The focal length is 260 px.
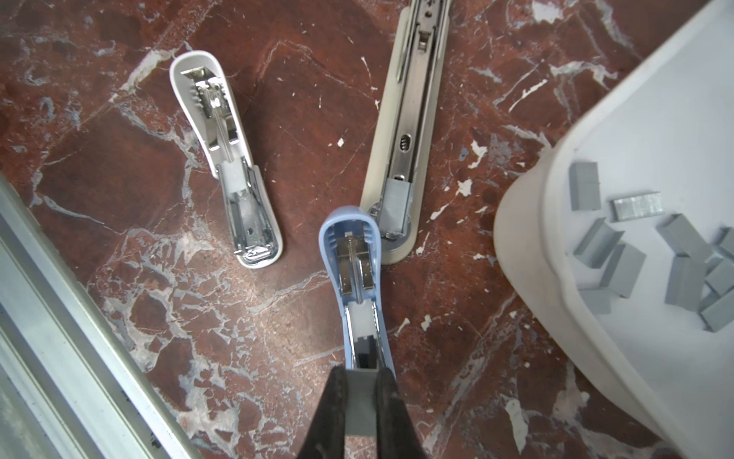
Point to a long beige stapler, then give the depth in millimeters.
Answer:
[413, 119], 139 millimeters

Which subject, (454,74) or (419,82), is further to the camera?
(454,74)

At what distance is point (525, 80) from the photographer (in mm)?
167

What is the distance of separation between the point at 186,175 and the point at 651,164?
0.949 ft

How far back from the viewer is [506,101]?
16.6 centimetres

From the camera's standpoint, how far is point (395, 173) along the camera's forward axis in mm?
137

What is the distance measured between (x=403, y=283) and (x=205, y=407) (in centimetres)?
13.7

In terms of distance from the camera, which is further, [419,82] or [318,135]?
[318,135]

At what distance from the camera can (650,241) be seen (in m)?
0.153

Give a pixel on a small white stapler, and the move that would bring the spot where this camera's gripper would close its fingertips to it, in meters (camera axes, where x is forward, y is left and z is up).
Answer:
(222, 159), offset (0.056, 0.077, 0.090)

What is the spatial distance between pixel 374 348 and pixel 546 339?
0.105m

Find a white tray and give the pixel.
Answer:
(536, 258)

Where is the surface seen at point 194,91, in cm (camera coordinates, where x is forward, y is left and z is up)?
(14.2, 8.9, 7.2)

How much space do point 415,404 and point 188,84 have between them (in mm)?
212

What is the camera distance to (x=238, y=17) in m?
0.176

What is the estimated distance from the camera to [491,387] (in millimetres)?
152

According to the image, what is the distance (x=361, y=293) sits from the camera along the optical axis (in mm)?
139

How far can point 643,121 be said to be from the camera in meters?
0.159

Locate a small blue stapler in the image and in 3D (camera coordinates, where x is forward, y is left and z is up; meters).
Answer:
(352, 254), at (0.131, 0.003, -0.011)

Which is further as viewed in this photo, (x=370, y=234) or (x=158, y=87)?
(x=158, y=87)

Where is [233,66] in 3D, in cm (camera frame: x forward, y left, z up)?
(17.3, 8.3, 10.3)

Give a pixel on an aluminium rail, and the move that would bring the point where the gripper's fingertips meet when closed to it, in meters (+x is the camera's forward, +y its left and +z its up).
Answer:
[59, 337], offset (0.065, 0.183, -0.011)
